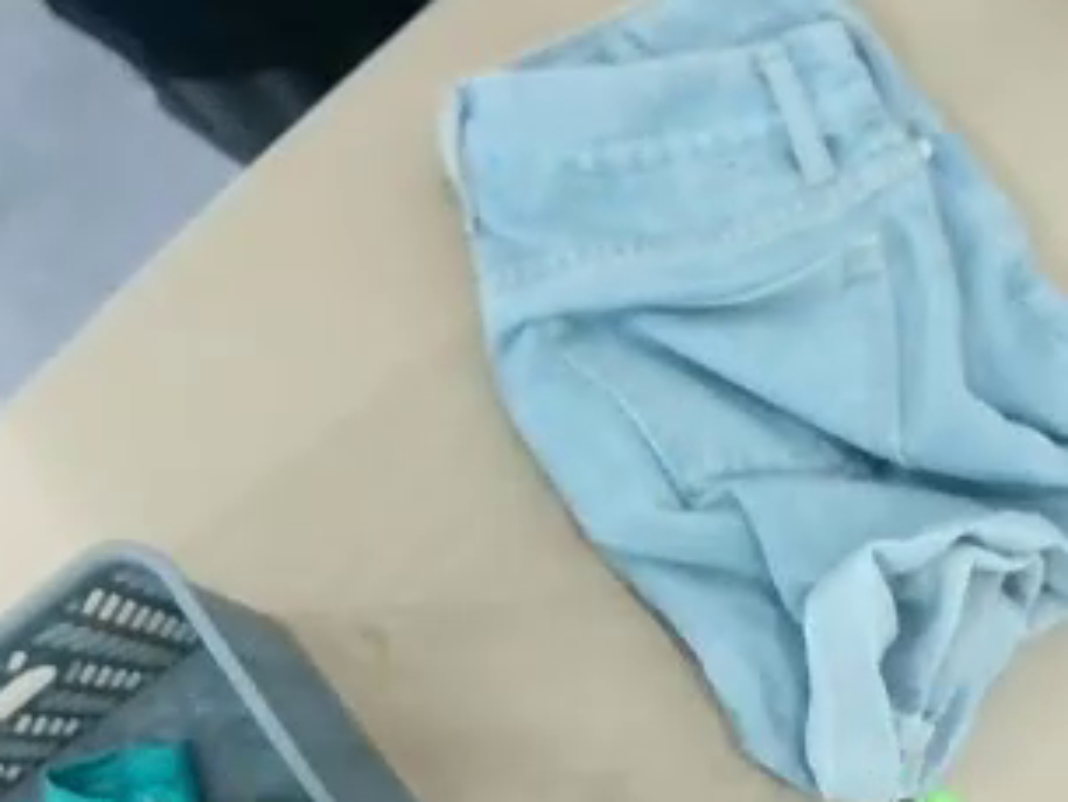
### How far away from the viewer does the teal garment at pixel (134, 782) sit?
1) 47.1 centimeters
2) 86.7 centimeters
1

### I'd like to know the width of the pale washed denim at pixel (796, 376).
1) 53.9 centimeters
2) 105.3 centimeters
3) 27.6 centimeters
3

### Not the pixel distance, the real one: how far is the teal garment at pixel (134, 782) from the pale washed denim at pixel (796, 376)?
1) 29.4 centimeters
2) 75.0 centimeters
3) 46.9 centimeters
1

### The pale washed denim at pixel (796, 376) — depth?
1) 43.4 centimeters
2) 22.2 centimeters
1

